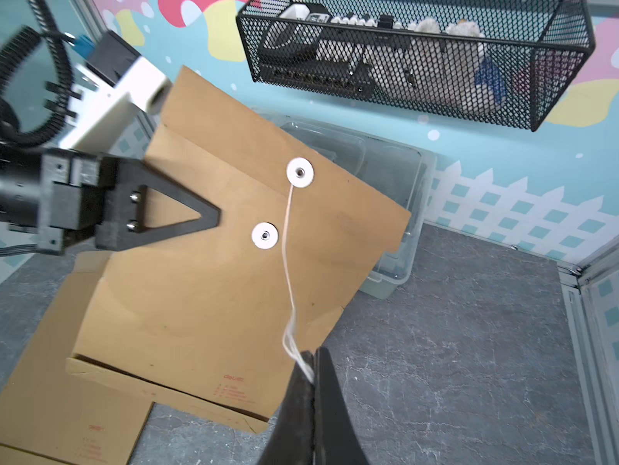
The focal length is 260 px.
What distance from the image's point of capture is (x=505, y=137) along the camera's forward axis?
1.499 feet

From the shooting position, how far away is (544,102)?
261mm

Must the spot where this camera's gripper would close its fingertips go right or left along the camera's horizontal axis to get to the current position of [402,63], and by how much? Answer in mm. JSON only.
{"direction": "right", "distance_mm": 103}

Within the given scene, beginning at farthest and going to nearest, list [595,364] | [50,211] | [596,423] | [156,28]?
1. [156,28]
2. [595,364]
3. [596,423]
4. [50,211]

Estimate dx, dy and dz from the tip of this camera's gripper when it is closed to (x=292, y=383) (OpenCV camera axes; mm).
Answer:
(-7, -5, -15)

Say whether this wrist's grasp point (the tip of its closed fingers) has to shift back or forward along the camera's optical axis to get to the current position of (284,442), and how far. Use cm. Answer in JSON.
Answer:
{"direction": "back", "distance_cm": 3.4}

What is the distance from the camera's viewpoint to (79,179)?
0.555 feet

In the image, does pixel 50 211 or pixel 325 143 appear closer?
pixel 50 211

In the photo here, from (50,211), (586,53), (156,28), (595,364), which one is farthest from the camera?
(156,28)

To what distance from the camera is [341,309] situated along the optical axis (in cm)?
28.9

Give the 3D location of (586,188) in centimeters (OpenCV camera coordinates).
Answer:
(50.2, -7.4, 46.1)

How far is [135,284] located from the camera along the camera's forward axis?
0.25m

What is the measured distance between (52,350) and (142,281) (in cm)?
41.3

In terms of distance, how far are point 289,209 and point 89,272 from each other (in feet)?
1.86

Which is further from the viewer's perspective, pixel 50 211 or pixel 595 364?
pixel 595 364

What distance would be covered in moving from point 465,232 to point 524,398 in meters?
0.33

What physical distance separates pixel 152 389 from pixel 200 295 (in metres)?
0.13

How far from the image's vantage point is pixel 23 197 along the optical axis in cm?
18.0

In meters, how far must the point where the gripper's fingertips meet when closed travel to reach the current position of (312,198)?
0.16

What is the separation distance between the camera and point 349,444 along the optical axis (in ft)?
0.20

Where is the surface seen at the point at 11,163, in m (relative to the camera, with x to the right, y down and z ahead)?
(-0.203, -0.044, 0.178)

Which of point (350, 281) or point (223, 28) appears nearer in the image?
point (350, 281)

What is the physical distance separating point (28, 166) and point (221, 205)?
0.13m

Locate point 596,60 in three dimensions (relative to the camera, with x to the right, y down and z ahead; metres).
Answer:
(0.395, -0.220, 0.345)

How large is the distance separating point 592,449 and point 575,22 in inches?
21.12

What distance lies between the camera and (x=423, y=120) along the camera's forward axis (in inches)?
19.40

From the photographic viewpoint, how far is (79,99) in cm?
19.4
